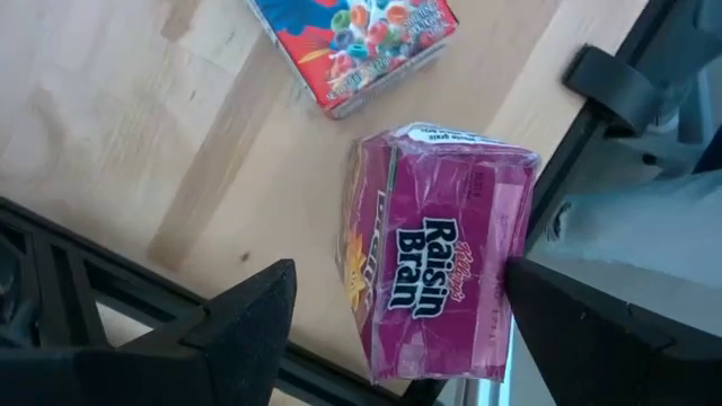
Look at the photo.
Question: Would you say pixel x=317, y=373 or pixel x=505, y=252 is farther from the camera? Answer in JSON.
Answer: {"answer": "pixel x=317, y=373"}

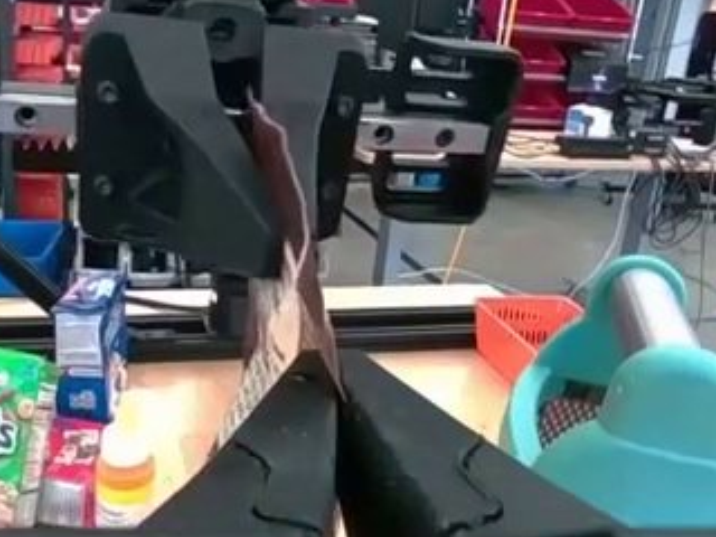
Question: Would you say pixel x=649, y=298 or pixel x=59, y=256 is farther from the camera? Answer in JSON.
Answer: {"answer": "pixel x=59, y=256"}

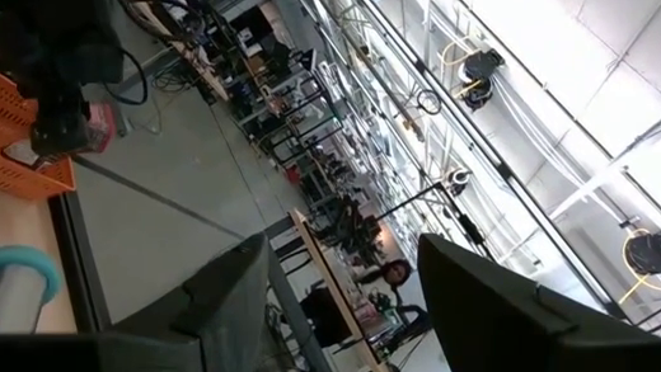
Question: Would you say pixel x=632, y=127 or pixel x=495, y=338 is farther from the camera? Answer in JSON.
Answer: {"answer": "pixel x=632, y=127"}

